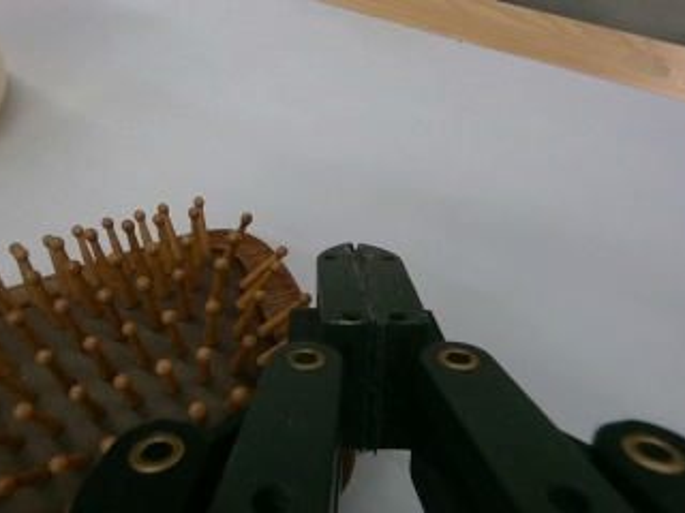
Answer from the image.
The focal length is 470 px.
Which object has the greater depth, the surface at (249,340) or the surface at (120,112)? the surface at (120,112)
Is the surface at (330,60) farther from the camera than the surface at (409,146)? yep
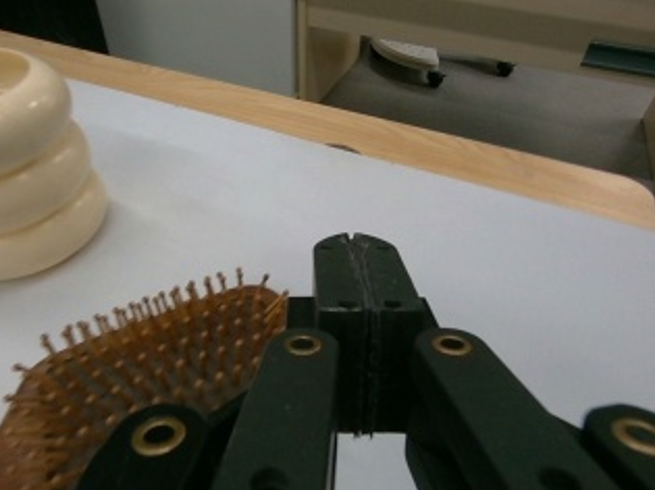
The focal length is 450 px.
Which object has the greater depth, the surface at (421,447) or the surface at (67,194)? the surface at (67,194)
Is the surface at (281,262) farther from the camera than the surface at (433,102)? nope
